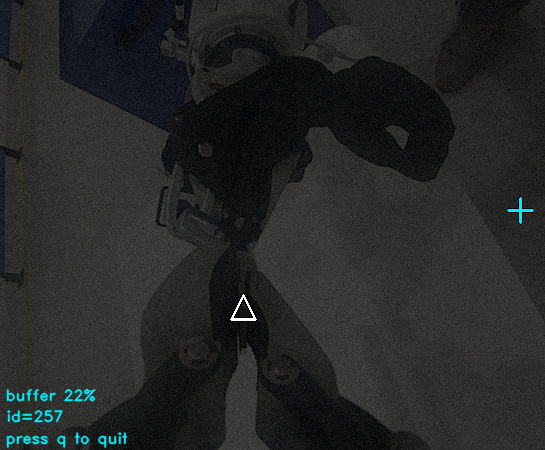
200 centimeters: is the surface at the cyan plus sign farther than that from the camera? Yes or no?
No
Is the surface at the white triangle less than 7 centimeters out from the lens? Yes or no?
No
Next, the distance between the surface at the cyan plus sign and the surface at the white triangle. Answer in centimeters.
About 96.8 centimeters
